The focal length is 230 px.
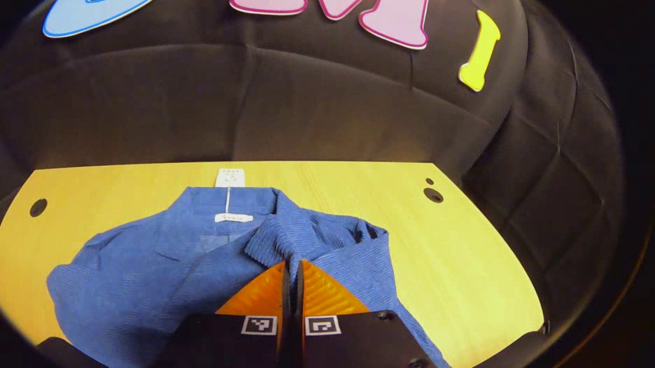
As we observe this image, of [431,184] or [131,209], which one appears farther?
[431,184]

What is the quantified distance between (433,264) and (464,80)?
1.575 ft

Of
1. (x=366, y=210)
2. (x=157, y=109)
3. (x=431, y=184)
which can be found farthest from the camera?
(x=431, y=184)

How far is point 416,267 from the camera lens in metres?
0.320

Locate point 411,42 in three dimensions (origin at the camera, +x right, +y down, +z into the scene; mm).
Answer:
(176, -304, 327)

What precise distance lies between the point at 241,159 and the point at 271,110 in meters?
0.134

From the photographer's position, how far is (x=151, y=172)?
351mm

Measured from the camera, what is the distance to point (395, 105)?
1.438 feet

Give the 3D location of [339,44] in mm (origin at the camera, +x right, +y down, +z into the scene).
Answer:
(30, -266, 310)

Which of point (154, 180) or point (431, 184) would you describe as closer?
point (154, 180)

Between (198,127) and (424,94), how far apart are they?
475 mm

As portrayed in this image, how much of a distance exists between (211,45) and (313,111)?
23.1cm

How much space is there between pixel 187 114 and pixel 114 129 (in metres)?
0.164

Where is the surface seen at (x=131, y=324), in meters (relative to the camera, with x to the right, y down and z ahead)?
(-0.198, 0.173, 0.118)

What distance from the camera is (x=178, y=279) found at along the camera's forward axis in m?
0.199

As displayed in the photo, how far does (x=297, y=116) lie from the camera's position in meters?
0.404

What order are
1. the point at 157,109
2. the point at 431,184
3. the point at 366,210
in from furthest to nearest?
the point at 431,184, the point at 366,210, the point at 157,109

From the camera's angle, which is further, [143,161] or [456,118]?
[456,118]

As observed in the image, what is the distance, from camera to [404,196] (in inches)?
18.64

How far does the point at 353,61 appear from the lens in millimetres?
347

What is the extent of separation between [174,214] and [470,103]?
0.732m

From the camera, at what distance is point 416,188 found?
1.684 ft

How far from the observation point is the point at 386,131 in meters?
0.496
